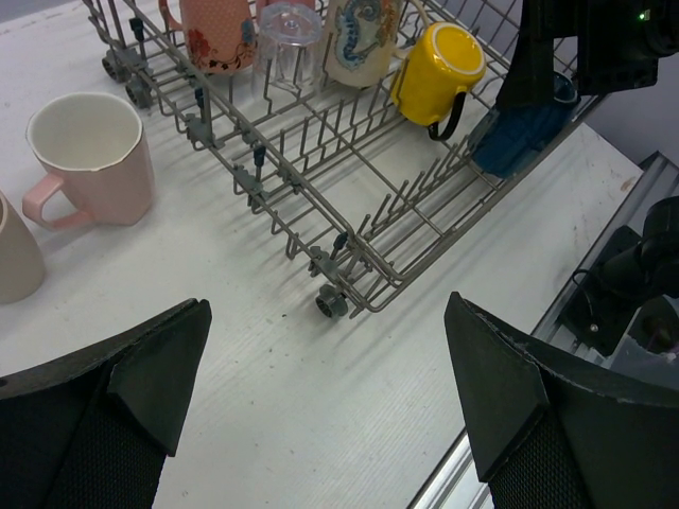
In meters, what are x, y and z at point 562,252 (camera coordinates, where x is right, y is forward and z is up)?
(0.286, 0.543, 0.006)

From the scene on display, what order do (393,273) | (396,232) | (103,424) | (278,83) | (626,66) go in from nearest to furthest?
(103,424) < (393,273) < (626,66) < (278,83) < (396,232)

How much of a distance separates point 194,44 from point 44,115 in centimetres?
18.5

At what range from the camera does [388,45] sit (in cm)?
49.1

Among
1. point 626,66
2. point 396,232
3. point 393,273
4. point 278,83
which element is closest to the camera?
point 393,273

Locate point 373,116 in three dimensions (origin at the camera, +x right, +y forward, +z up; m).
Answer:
(0.037, 0.549, 0.188)

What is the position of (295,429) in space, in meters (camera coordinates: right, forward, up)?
(-0.046, 0.377, -0.158)

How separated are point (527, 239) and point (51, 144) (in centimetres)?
52.6

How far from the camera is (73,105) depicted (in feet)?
1.129

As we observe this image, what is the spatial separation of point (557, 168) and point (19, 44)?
0.719 meters

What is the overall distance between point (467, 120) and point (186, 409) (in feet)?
1.895

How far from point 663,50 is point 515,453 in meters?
0.345

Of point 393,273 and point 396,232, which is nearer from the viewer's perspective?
point 393,273

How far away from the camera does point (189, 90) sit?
19.70 inches

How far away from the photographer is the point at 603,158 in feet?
2.120

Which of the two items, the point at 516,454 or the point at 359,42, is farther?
the point at 359,42

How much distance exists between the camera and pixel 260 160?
14.11 inches

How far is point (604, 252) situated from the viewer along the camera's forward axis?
54.5cm

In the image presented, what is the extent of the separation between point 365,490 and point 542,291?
315 mm

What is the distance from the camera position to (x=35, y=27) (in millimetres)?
497

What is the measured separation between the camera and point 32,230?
395 mm

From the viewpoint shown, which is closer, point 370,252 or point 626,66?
point 370,252

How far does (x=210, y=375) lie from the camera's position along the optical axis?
0.379 metres
